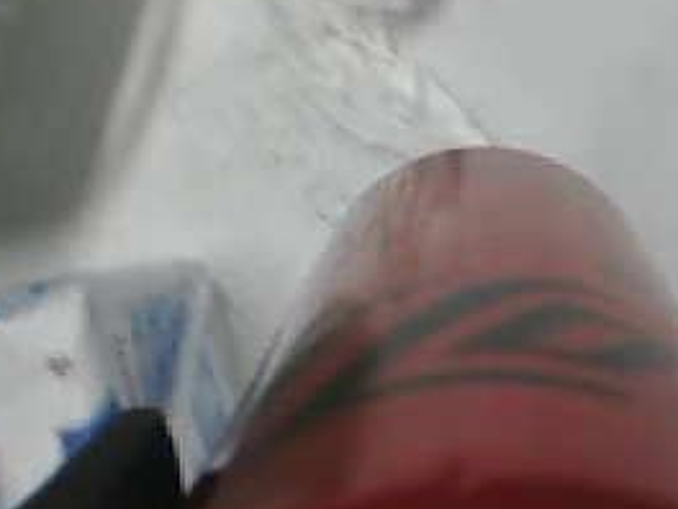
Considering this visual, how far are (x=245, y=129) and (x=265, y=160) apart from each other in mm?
10

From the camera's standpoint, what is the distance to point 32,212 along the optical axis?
355mm

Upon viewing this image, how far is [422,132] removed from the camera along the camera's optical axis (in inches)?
13.41

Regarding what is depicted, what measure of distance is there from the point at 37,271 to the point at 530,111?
140 millimetres

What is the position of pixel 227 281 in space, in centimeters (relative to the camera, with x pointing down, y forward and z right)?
(0.7, 34.8, -3.0)

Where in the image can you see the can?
(478, 422)

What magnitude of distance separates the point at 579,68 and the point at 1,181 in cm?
15.9

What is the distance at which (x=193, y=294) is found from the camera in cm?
33.5

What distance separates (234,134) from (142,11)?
42mm

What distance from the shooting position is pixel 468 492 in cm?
7.7

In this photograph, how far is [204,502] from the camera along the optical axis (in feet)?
0.32

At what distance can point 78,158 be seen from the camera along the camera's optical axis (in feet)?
1.17

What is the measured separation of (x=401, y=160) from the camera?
1.117 ft

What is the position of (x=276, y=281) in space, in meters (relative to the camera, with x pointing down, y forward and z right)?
(0.007, 0.348, -0.017)

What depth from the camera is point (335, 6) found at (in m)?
0.34
